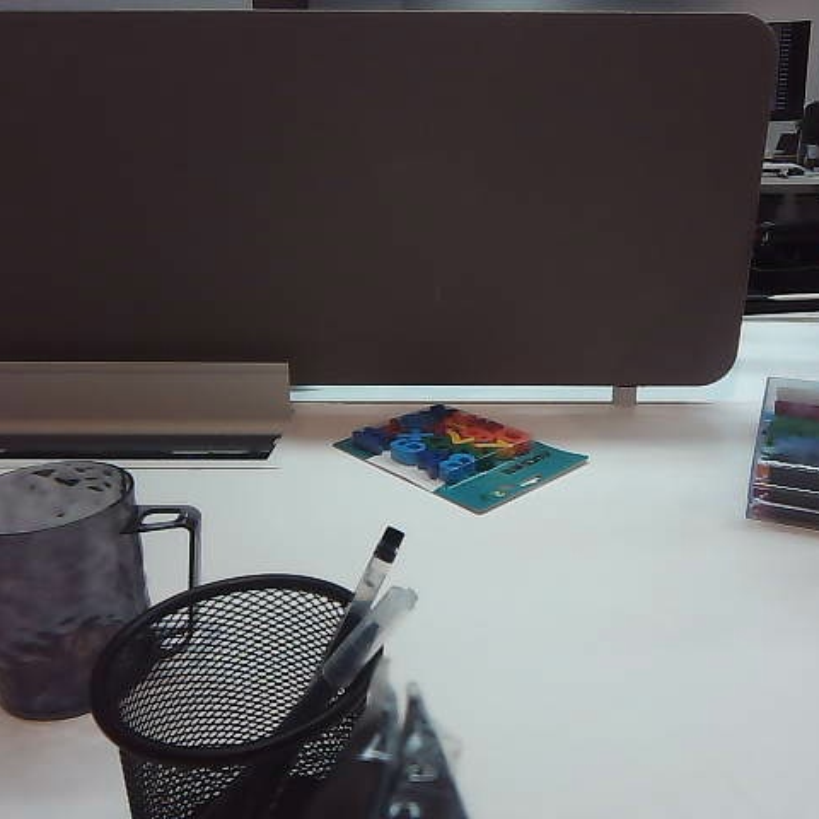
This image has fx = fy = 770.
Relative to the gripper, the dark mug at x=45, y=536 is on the left.
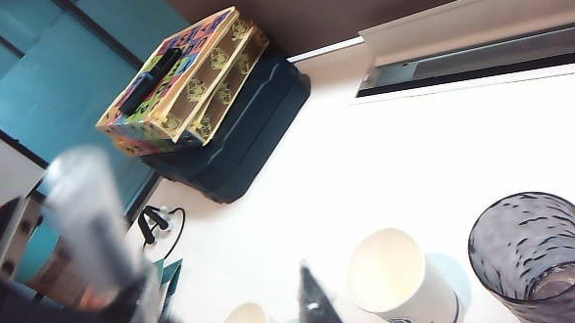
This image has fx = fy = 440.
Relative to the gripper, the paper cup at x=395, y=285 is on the right.
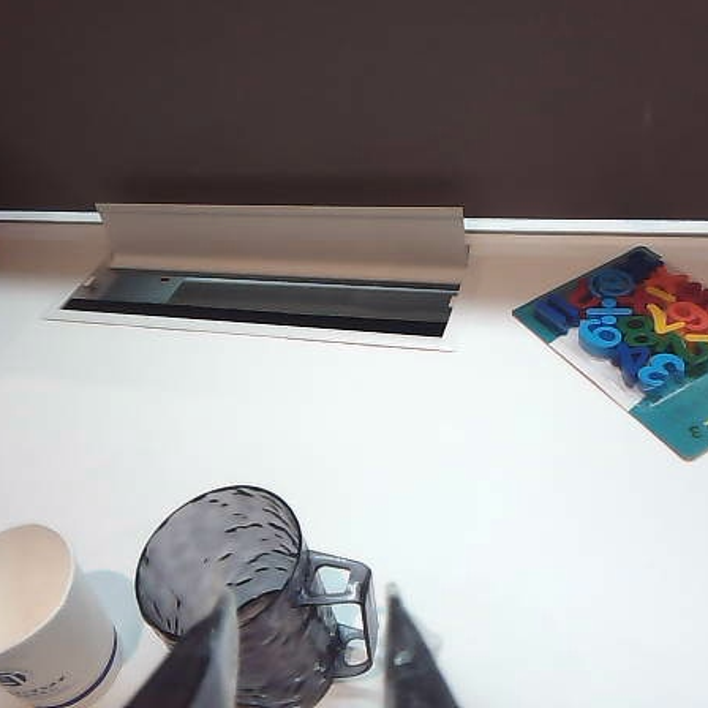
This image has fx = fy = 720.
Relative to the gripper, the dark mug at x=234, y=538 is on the left.
